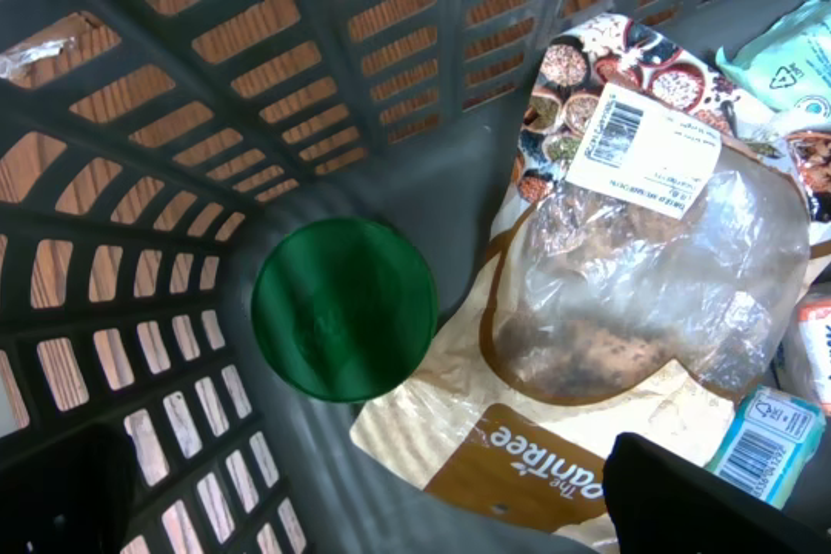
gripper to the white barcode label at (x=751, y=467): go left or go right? right
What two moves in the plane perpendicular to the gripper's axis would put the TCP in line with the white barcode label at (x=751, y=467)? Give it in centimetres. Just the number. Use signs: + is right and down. [14.8, 7.5]
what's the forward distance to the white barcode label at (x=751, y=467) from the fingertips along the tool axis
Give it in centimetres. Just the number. 6.7
